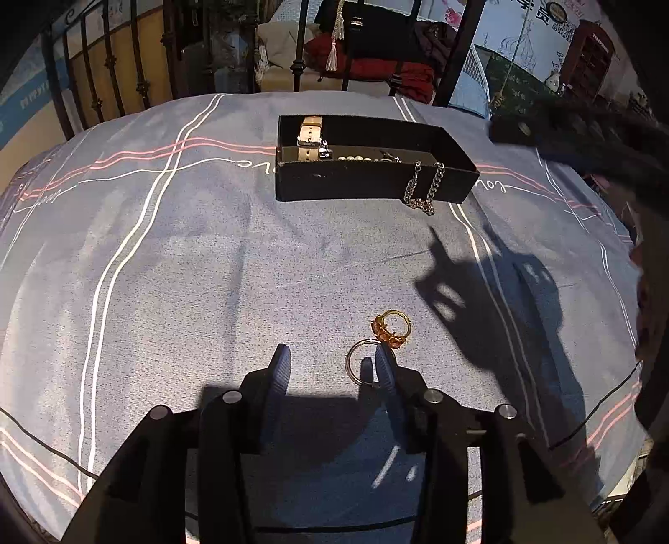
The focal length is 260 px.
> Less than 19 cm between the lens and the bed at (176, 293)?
Yes.
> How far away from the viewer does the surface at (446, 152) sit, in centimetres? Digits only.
26
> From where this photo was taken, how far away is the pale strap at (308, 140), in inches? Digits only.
7
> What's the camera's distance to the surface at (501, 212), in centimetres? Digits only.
24
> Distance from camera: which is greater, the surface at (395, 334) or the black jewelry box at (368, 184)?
black jewelry box at (368, 184)
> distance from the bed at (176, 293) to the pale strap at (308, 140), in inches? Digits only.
6
